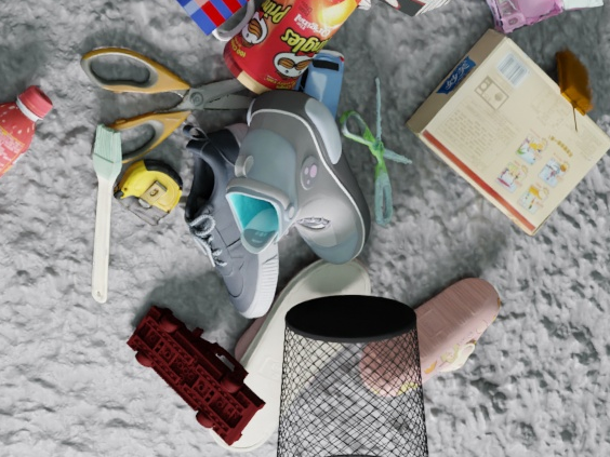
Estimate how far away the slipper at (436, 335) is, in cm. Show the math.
Edge pixels: (366, 388), (497, 292)
Physical size across the line of sight ~ 19.9 cm
Apparent size = sqrt((497 - 366)**2 + (388 - 292)**2) = 162 px
Focal length ~ 990 px
Depth = focal length * physical size / apparent size = 990 * 19.9 / 162 = 121.6 cm
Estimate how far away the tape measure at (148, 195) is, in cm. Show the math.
Edge pixels: (127, 168), (174, 207)
Physical size across the line of sight ~ 6.7 cm
Apparent size = sqrt((174 - 127)**2 + (207 - 168)**2) = 61 px
Depth = focal length * physical size / apparent size = 990 * 6.7 / 61 = 108.7 cm
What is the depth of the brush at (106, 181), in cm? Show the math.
Edge pixels: (106, 126), (104, 303)
Physical size across the line of sight ~ 19.4 cm
Apparent size = sqrt((106 - 104)**2 + (303 - 126)**2) = 177 px
Depth = focal length * physical size / apparent size = 990 * 19.4 / 177 = 108.5 cm
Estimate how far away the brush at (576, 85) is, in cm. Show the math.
Edge pixels: (567, 48), (576, 112)
Physical size across the line of sight ~ 7.4 cm
Apparent size = sqrt((576 - 567)**2 + (112 - 48)**2) = 65 px
Depth = focal length * physical size / apparent size = 990 * 7.4 / 65 = 112.7 cm
